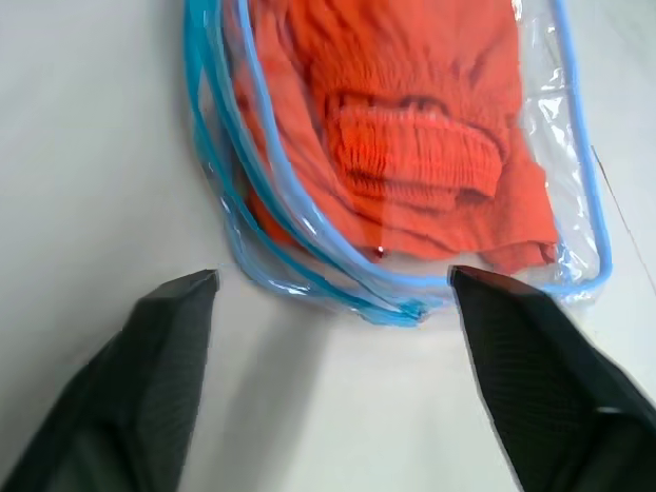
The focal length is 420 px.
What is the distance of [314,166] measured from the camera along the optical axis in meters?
0.120

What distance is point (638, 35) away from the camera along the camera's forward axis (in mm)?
466

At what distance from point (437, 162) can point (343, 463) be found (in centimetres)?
10.6

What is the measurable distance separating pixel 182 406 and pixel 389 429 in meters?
0.091

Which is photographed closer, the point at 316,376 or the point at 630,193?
the point at 316,376

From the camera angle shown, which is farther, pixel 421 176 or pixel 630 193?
pixel 630 193

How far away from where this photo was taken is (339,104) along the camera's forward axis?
13.5 cm

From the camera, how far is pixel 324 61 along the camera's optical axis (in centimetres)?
13.6

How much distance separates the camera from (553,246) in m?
0.198

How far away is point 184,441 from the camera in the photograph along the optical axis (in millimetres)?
74

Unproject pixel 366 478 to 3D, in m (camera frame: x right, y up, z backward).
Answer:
(0.012, -0.075, -0.134)

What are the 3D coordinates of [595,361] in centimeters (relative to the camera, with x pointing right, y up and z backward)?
(4.0, -1.7, -6.3)

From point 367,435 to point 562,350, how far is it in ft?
0.302

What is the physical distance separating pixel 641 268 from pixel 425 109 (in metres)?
0.221

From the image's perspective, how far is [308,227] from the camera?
10.5 cm

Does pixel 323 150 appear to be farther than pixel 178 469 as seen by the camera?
Yes

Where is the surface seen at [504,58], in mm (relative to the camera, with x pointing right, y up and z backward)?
(81, 86, -191)

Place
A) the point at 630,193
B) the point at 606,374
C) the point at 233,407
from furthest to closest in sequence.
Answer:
the point at 630,193 → the point at 233,407 → the point at 606,374

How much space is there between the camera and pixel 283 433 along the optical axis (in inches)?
5.03

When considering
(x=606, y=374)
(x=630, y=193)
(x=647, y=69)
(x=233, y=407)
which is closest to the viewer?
(x=606, y=374)

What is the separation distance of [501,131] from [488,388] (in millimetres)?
123

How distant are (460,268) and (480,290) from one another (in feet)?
0.042

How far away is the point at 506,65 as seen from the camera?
0.625ft
